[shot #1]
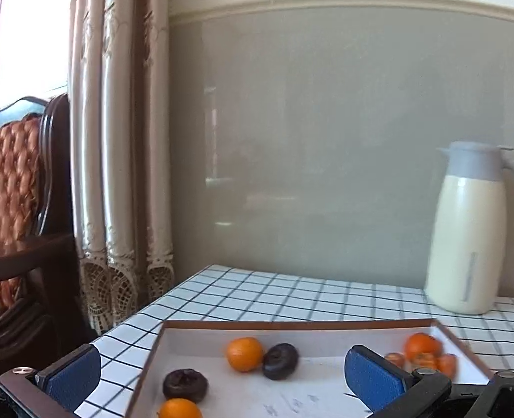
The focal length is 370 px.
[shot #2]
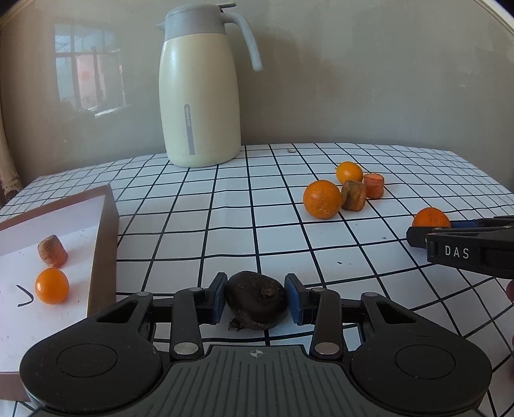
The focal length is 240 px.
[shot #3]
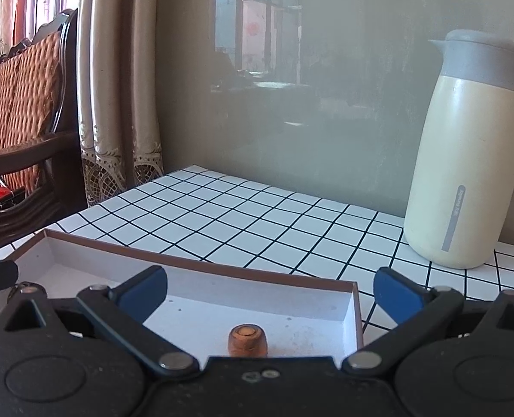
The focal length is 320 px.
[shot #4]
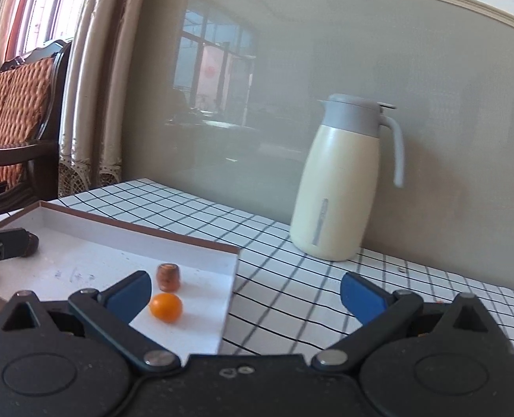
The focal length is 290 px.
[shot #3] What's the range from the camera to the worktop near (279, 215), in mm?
467 millimetres
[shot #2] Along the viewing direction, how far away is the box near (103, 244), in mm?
169 millimetres
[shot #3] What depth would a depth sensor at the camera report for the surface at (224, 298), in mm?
285 millimetres
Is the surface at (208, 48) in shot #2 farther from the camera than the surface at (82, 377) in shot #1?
Yes
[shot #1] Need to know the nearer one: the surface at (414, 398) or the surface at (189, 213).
The surface at (414, 398)
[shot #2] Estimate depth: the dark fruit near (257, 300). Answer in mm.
126 millimetres
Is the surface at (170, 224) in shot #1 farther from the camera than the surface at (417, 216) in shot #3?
Yes
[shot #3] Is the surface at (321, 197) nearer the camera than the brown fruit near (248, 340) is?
No
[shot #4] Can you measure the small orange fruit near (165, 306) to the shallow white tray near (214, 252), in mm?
125 millimetres
